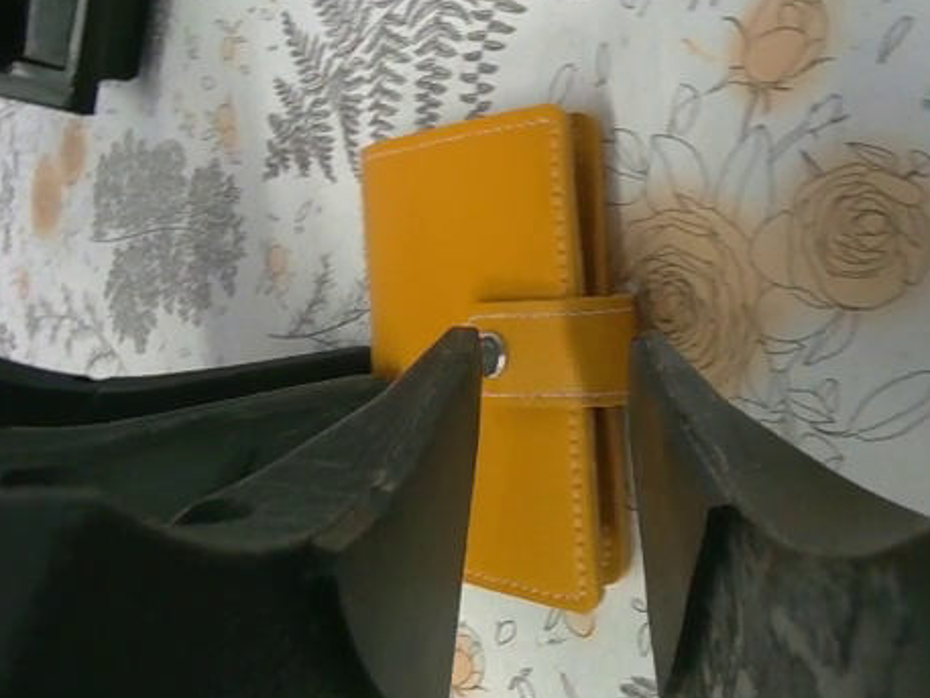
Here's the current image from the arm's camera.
Question: How far is the card holder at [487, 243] laterally from where the fingertips are?
Answer: left by 0.6 inches

Question: What is the depth gap between the gripper fingertips and the card holder, along the approach direction only?
Answer: ~1.7 inches

